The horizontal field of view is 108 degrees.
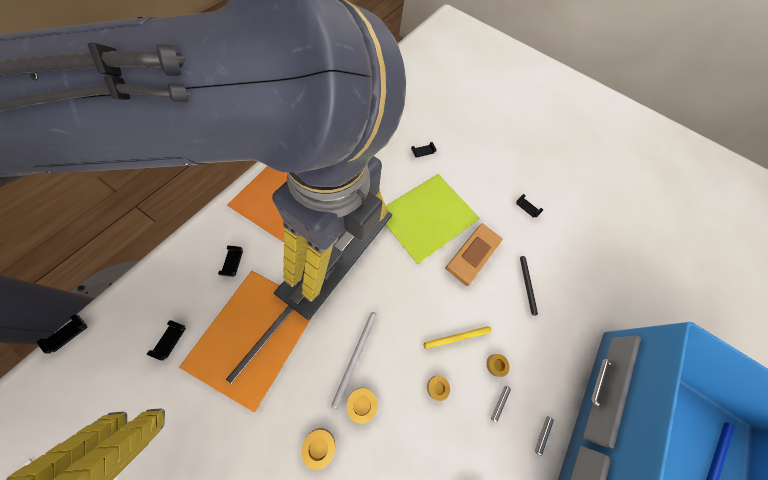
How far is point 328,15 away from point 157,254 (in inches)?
21.98

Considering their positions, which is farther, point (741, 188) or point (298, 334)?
point (741, 188)

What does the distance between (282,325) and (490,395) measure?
0.371 m

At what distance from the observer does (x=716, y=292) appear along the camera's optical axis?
23.69 inches

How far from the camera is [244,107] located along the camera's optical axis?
0.136 metres

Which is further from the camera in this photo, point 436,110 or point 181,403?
point 436,110

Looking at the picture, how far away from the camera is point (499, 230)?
603mm

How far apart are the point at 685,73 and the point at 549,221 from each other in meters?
1.481

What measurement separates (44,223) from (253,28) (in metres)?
1.785

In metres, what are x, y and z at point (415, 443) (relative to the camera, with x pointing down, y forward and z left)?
(0.315, 0.434, -0.049)

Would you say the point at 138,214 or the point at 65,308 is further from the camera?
the point at 138,214

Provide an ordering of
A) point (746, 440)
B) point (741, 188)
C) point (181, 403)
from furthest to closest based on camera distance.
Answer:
point (741, 188), point (746, 440), point (181, 403)

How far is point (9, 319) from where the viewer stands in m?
0.645

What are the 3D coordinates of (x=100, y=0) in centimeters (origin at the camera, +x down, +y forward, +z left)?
(-125.0, 146.5, 148.0)

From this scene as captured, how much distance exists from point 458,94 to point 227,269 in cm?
70.4

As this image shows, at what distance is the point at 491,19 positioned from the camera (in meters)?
1.619

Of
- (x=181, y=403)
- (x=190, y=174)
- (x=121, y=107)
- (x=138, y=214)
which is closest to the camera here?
(x=121, y=107)

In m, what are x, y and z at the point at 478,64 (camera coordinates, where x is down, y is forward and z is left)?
(-0.512, 0.818, -0.276)

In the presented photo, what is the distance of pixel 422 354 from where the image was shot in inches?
19.17

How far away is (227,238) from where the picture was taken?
530mm

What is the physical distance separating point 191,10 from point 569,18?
7.413ft

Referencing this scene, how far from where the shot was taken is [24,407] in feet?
1.312

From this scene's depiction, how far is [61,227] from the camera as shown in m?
1.219
